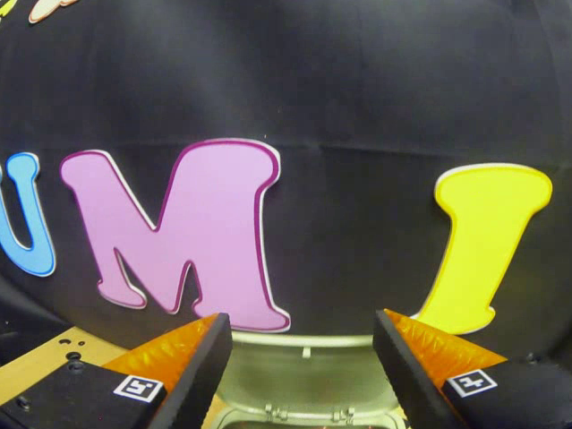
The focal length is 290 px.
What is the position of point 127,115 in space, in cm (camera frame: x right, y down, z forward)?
(-19.8, -13.5, 29.9)

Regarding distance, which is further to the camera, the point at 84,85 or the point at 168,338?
the point at 84,85

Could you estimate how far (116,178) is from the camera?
1.076 feet

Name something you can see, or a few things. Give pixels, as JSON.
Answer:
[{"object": "raised lid", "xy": [306, 373]}]

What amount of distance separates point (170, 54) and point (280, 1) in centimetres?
14.3

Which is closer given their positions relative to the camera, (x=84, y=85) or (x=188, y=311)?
(x=84, y=85)

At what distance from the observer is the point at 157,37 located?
26.0cm

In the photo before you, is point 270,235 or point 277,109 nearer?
point 277,109

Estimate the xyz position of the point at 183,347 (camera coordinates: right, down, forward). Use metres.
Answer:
(-0.044, 0.065, 0.106)

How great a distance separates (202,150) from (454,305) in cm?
38.6

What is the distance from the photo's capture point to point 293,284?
35.1cm

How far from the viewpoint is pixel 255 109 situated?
277 mm

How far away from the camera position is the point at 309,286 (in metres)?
0.348

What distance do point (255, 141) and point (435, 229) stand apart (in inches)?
8.78

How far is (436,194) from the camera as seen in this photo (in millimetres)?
271

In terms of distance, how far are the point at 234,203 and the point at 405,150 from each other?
192 mm

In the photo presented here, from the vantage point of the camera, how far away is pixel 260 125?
11.12 inches

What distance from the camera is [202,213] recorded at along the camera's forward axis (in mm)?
327
